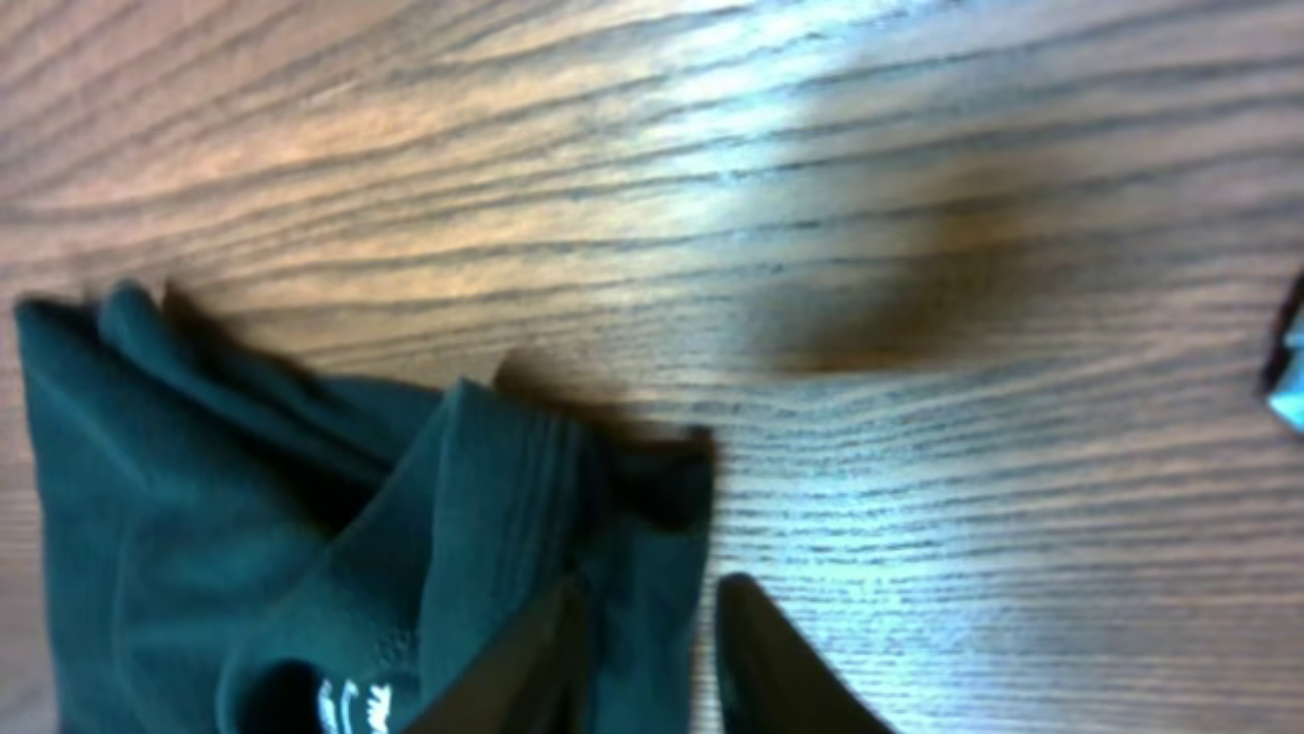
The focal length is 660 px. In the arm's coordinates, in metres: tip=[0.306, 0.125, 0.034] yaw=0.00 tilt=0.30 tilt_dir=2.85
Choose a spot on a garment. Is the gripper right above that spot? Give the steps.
Garment: pixel (310, 527)
Where the gripper would land: (705, 470)
Offset right in the picture ≈ -0.083 m
Offset up in the picture ≈ -0.017 m
Picture right, in the arm's axes = (cos(yaw), sin(yaw)) = (cos(0.00), sin(0.00)) = (1.000, 0.000)
Picture up, in the arm's axes = (-sin(yaw), cos(yaw)) = (0.000, 1.000)
Move = offset right × picture right + offset up × picture up = -0.083 × (1.000, 0.000) + (-0.017) × (0.000, 1.000) = (-0.083, -0.017) m
Target = tip + move = (0.306, 0.125) + (-0.083, -0.017) = (0.223, 0.108) m
Distance to move = √((-0.083)² + (-0.017)²) = 0.085 m
Lined up (within 0.02 m)? 0.085 ≥ 0.02, so no
